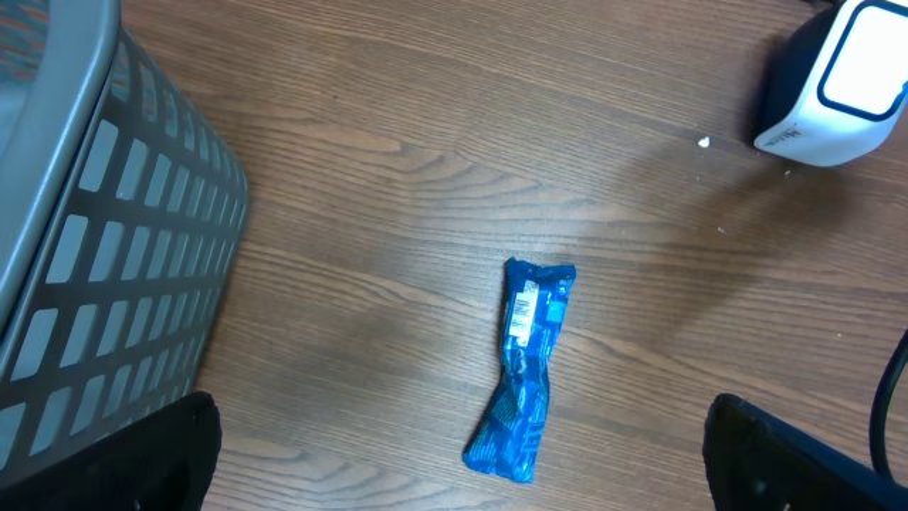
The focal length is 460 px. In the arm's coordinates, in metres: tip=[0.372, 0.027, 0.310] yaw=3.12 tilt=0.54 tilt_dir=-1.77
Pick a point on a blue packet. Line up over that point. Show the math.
Blue packet: pixel (502, 447)
Spot straight below the gripper: (418, 320)
Error right in the image ~ 0.070 m
Error up in the image ~ -0.104 m
Image right, in the arm's axes = (cos(yaw), sin(yaw)) = (cos(3.12), sin(3.12)) = (-1.000, 0.022)
Image up, in the arm's axes = (-sin(yaw), cos(yaw)) = (-0.022, -1.000)
Move = error right * image right + error up * image up = 0.070 * (-1.000, 0.022) + (-0.104) * (-0.022, -1.000) = (-0.068, 0.106) m
Target = tip + move = (0.372, 0.027) + (-0.068, 0.106) = (0.304, 0.133) m
Length of the move = sqrt((-0.068)**2 + 0.106**2) = 0.126 m
Lined up already (within 0.02 m)? 0.126 >= 0.02, so no
